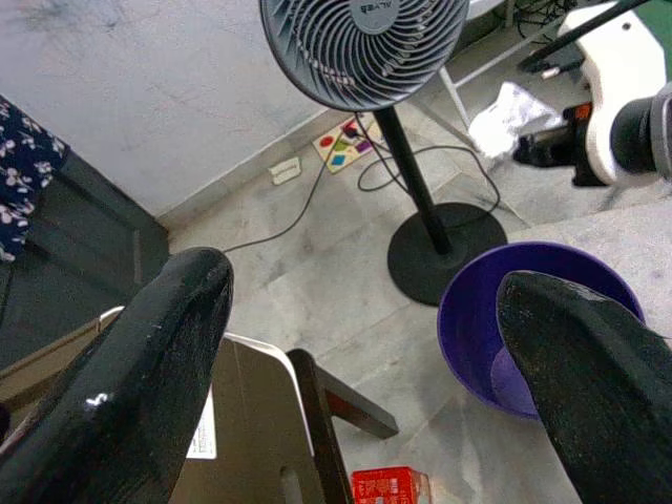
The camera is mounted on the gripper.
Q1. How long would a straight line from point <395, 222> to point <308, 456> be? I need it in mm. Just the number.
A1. 813

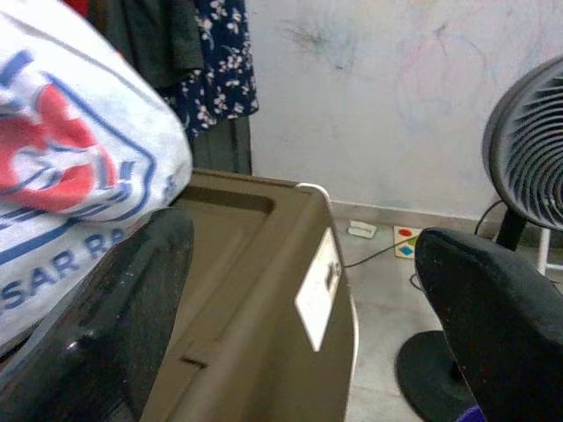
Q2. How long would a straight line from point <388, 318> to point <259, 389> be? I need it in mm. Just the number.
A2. 946

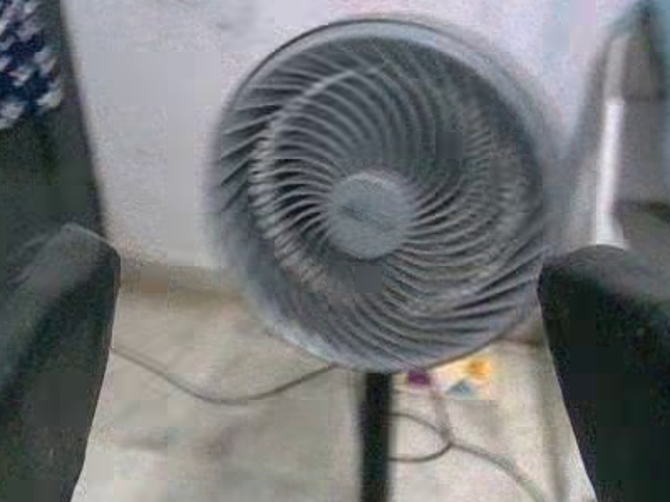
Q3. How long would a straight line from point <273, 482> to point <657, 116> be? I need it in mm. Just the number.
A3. 808

